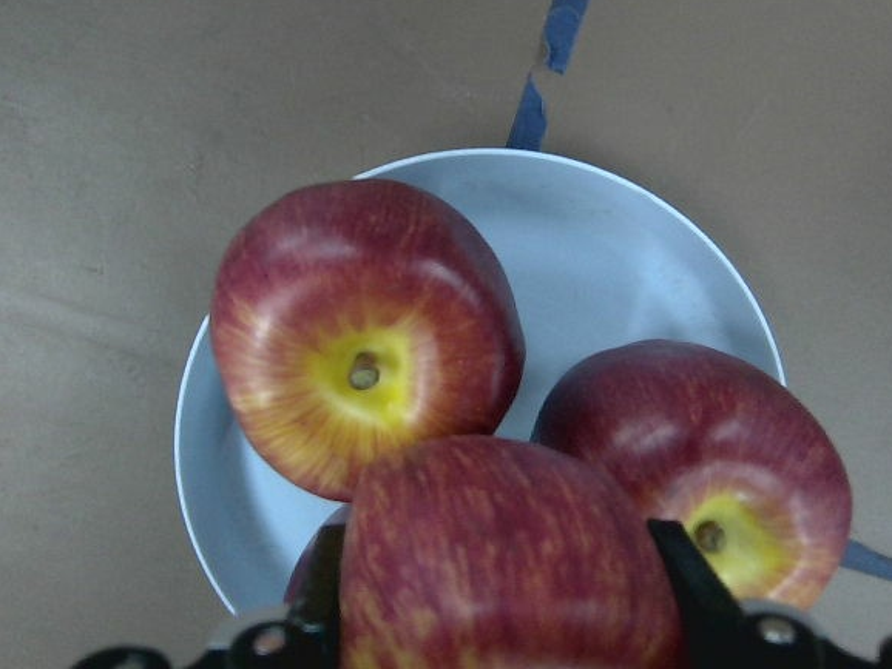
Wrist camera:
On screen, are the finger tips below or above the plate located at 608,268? below
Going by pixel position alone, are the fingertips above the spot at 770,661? yes
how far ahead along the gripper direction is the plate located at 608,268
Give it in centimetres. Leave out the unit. 6.3
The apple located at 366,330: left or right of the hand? left
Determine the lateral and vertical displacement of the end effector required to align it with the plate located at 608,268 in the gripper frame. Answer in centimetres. right 3.7, then up 6.2
